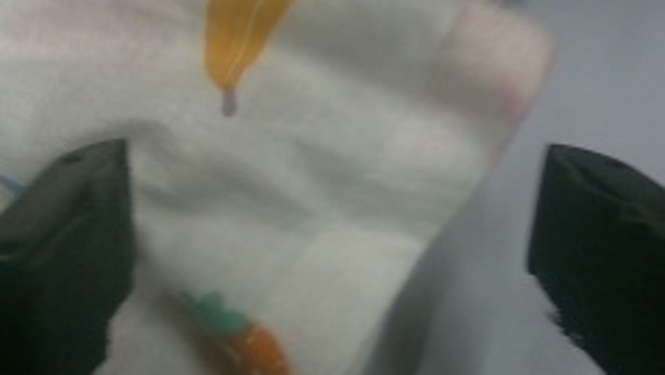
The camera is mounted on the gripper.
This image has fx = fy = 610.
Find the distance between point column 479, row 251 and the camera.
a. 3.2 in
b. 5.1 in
b.
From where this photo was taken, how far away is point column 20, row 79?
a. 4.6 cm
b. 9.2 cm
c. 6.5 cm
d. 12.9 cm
b.
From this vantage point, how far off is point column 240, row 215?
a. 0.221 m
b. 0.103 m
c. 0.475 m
b.
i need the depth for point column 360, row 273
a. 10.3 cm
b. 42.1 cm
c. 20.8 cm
a.
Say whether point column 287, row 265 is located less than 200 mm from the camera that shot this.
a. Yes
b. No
a.
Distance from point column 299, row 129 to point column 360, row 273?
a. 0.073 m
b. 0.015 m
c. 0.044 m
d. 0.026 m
d.
